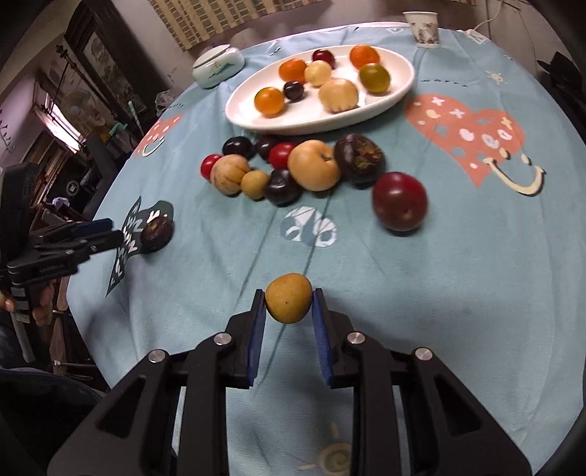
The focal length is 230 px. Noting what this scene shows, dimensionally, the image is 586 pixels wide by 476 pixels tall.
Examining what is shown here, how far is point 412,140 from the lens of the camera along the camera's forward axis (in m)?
0.173

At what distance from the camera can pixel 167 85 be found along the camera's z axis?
1218 millimetres

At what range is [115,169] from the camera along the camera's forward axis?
1.521 metres

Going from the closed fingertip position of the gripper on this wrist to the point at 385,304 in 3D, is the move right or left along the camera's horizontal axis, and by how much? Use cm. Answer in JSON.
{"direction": "right", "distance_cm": 5.9}

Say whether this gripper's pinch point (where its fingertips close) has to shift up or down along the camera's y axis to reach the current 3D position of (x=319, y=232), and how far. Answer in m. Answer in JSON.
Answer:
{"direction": "up", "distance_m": 0.042}

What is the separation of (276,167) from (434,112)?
184 millimetres

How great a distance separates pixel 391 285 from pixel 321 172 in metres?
0.095

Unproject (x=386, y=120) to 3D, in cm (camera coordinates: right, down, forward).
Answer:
(9.9, -12.2, 19.2)

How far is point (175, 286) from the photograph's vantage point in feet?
0.628

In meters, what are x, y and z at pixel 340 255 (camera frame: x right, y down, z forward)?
(0.035, 0.011, 0.154)

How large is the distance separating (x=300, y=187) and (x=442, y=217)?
4.58 inches

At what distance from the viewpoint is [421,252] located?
0.133 metres

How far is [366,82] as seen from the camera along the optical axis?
0.656ft

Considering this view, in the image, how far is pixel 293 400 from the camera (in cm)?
11.6

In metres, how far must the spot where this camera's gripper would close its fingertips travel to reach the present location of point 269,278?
0.039

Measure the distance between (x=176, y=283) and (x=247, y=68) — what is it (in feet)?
1.706

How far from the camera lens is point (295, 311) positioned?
108 mm

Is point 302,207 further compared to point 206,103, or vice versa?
point 206,103

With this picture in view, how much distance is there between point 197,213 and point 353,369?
215mm

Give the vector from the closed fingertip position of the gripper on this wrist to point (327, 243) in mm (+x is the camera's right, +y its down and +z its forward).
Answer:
(26, -33, 33)

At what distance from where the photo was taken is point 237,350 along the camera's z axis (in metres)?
0.076

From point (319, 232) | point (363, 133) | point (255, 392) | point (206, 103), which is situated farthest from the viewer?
point (206, 103)

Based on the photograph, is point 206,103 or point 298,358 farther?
point 206,103

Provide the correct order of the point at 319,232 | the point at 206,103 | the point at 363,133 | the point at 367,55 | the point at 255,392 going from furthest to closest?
the point at 206,103 > the point at 367,55 > the point at 363,133 > the point at 319,232 > the point at 255,392

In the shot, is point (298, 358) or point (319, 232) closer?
point (298, 358)

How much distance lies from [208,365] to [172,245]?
188mm

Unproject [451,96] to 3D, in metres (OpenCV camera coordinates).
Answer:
(0.196, -0.174, 0.179)
